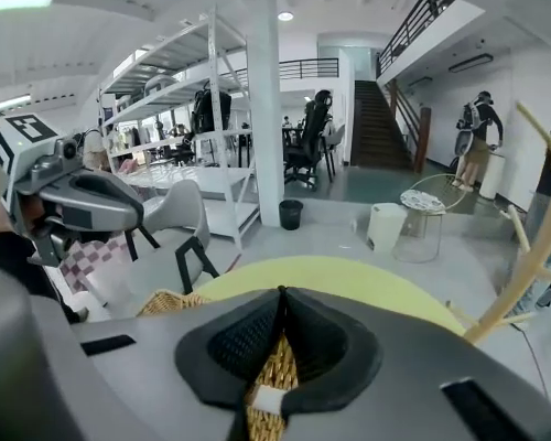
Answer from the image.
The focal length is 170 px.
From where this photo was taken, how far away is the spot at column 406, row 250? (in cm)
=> Around 133.5 cm.
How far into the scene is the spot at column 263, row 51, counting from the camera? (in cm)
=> Around 100.3 cm.
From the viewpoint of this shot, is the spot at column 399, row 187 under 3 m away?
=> Yes.
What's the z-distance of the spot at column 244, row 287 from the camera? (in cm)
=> Around 36.2 cm.
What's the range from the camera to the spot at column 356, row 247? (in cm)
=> Around 147.8 cm.
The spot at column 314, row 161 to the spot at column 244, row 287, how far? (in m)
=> Around 1.707 m.
